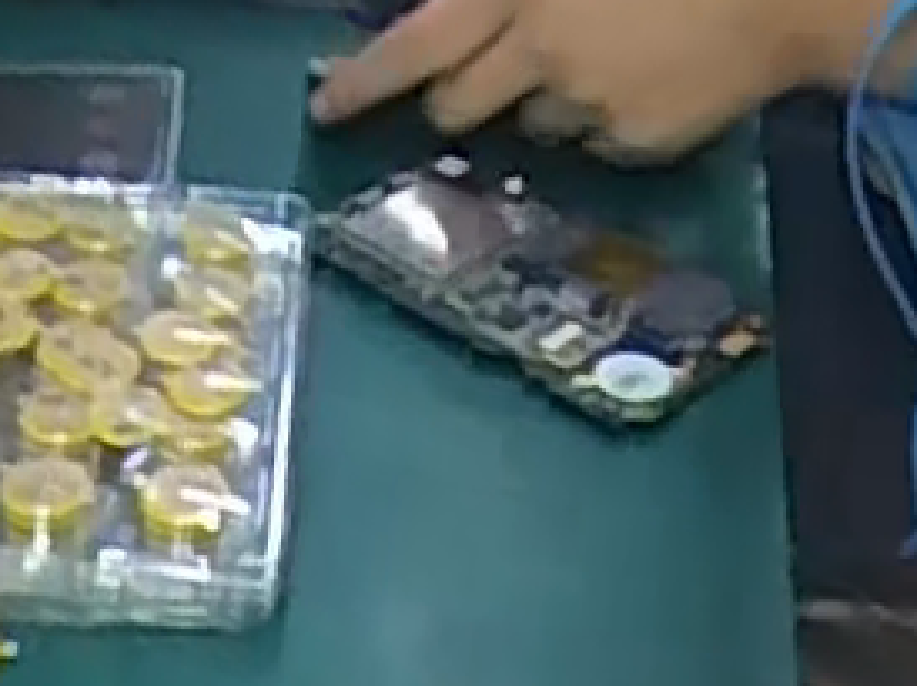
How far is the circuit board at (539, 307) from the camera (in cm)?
58.9
